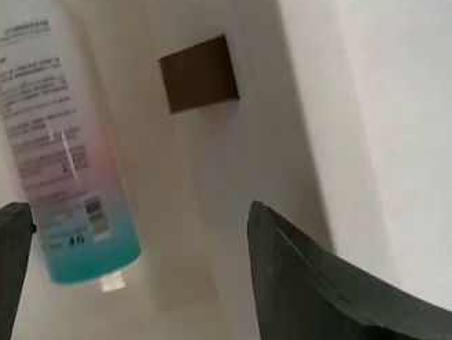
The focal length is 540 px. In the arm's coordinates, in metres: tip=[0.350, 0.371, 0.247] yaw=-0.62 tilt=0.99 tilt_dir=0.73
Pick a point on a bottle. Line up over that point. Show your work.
Bottle: at (51, 146)
Where the gripper would land: (77, 204)
Error right in the picture ≈ -0.013 m
Error up in the picture ≈ 0.025 m
Picture right, in the arm's axes = (cos(yaw), sin(yaw)) = (cos(-0.62), sin(-0.62)) = (0.814, -0.581)
Picture up, in the arm's axes = (-sin(yaw), cos(yaw)) = (0.581, 0.814)
Move = error right · picture right + error up · picture up = -0.013 · (0.814, -0.581) + 0.025 · (0.581, 0.814) = (0.004, 0.028) m
Target = tip + move = (0.350, 0.371) + (0.004, 0.028) = (0.354, 0.399) m
Length of the move = √(0.004² + 0.028²) = 0.028 m
Lined up before the move (within 0.02 m)? 0.028 ≥ 0.02, so no
